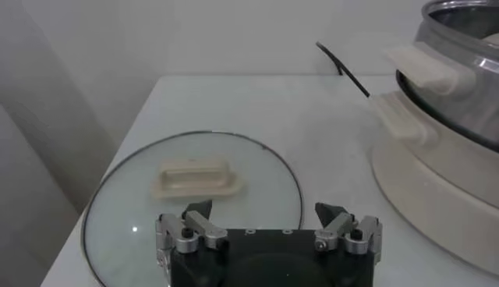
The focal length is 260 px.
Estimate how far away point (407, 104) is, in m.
0.292
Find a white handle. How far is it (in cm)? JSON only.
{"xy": [408, 128], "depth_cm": 27.1}
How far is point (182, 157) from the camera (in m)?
0.409
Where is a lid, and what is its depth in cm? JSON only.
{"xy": [263, 207], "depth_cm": 34.6}
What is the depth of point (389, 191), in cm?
35.0
